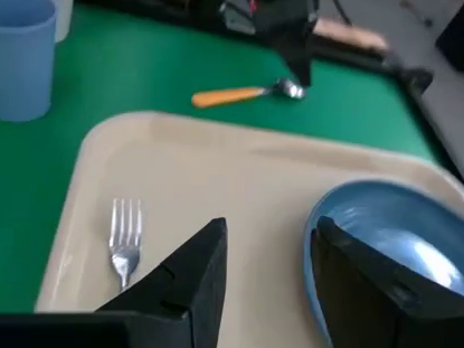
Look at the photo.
> sideways move needed to align with the fork at <123, 237>?
1: 11.1 cm to the left
2: 11.1 cm to the right
1
> Is the fork at <123, 237> still farther away than 8 cm along the line the tool tip is pointing?
1: No
2: Yes
2
